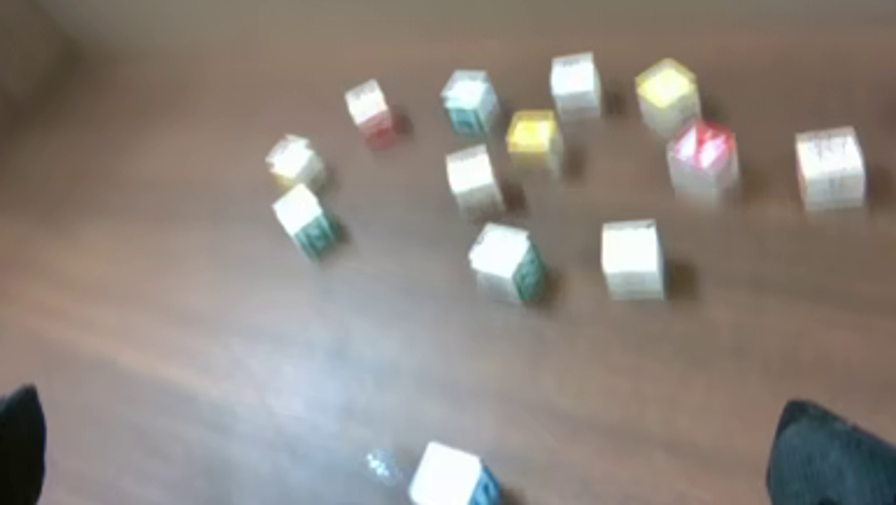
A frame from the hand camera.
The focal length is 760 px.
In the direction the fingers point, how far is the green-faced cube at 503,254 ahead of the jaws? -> 321 mm.
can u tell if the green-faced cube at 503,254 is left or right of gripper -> Right.
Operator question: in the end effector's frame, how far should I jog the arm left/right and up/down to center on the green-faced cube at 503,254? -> Right 56 mm, then down 172 mm.
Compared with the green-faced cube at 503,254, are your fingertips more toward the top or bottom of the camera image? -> Bottom.
